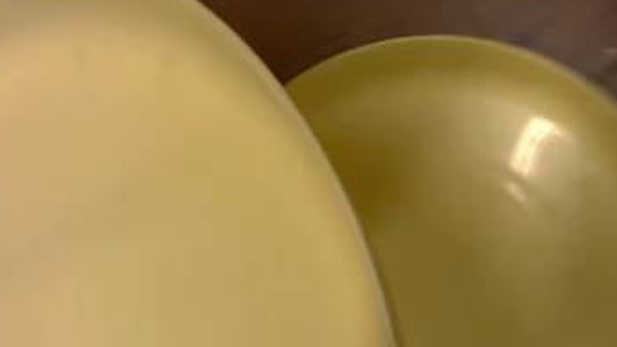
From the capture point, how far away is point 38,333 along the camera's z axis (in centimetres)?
14.6

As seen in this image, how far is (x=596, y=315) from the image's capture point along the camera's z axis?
182 mm

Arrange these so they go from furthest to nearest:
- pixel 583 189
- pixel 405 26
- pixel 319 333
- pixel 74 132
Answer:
pixel 405 26, pixel 583 189, pixel 74 132, pixel 319 333

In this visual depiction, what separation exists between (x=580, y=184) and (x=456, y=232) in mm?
46

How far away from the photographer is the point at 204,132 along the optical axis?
0.121 metres

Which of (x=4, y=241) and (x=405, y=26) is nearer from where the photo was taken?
(x=4, y=241)

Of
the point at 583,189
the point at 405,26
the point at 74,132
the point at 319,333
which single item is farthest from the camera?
the point at 405,26

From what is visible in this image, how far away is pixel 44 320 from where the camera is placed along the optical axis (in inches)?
5.72

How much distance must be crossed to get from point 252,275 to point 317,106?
115mm

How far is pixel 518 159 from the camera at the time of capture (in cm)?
19.3

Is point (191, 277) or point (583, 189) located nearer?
point (191, 277)

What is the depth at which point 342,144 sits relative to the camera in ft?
0.715

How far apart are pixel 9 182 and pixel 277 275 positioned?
0.074 meters

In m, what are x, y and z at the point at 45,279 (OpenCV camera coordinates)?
(-0.060, 0.025, 0.145)

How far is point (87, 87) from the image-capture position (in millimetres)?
134

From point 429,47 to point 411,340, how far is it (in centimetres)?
10.6

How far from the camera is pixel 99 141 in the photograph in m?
0.134

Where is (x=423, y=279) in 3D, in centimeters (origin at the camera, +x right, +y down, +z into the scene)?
(4.2, 3.9, 20.8)

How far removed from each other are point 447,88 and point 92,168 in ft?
0.390

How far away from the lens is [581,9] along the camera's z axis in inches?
7.44

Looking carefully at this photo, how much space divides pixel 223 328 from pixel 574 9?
0.155 metres

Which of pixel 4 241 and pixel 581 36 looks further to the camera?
pixel 581 36

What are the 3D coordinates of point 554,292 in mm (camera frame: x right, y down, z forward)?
(85, 41, 189)
